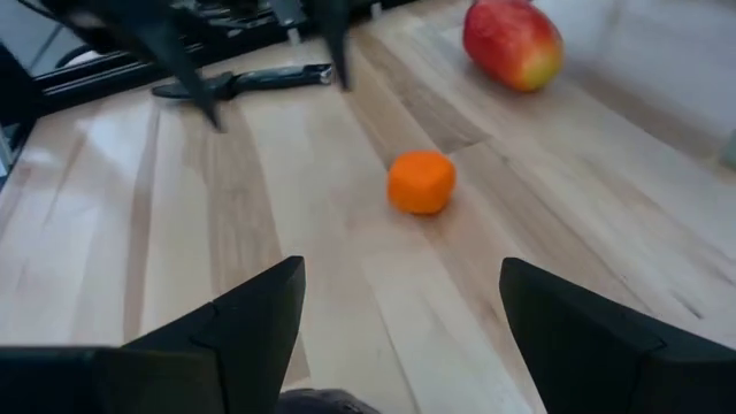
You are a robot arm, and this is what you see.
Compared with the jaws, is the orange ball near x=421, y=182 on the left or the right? Right, judging by the image.
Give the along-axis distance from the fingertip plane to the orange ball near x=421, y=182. Close to 4.5 inches.
